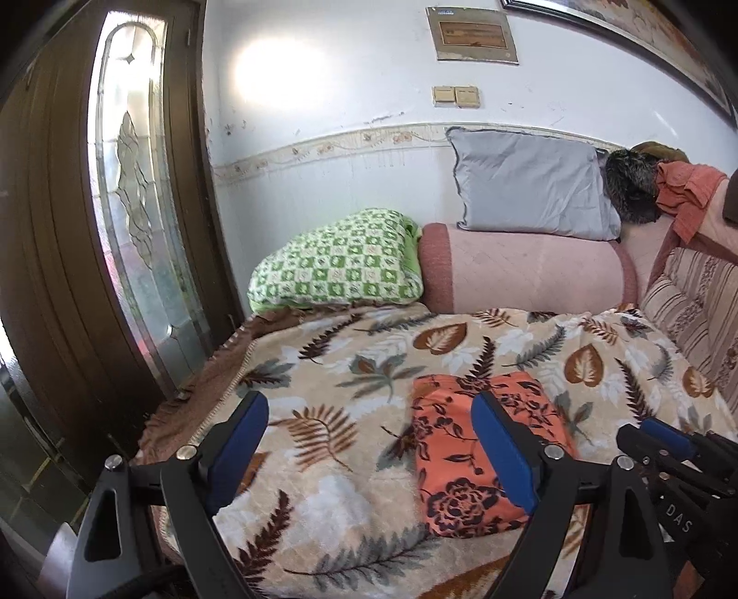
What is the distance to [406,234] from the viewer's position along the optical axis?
890mm

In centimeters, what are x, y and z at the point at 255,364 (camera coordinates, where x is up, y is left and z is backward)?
(-11.2, 26.3, -62.6)

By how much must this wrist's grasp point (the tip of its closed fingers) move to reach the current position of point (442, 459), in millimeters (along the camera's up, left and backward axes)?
(-150, -99, -193)

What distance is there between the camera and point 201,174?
3.082 ft

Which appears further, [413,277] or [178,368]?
[178,368]

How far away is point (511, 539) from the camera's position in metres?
0.231

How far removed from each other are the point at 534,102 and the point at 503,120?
0.174 metres

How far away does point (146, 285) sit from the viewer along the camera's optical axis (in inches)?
29.55

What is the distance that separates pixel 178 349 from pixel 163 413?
54.7 centimetres

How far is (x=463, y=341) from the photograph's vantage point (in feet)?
2.127

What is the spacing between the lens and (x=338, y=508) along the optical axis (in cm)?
29.7

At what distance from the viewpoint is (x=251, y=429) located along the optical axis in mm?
94

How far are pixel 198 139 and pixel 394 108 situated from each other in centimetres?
82.1

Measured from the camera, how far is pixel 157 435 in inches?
15.68

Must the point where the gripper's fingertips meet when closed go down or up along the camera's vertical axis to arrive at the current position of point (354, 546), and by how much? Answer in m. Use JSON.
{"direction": "down", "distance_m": 0.241}

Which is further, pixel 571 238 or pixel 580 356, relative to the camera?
pixel 571 238

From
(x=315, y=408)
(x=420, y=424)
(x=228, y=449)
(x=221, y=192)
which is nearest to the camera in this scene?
(x=228, y=449)

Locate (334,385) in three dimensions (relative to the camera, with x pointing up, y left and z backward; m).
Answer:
(-0.137, 0.064, -0.546)

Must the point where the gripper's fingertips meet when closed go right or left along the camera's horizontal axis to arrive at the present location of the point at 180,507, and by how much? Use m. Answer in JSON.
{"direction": "left", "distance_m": 0.047}

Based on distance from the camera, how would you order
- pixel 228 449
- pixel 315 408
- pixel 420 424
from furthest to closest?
pixel 315 408
pixel 420 424
pixel 228 449

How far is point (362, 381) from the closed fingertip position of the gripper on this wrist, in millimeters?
434

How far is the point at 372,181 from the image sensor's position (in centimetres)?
98.7

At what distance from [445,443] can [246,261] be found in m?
1.223

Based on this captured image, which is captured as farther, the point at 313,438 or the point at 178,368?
the point at 178,368

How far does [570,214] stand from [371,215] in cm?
69.9

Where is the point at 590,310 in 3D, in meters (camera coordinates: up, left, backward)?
(0.021, -0.723, -0.700)

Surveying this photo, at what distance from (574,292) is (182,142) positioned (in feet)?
5.025
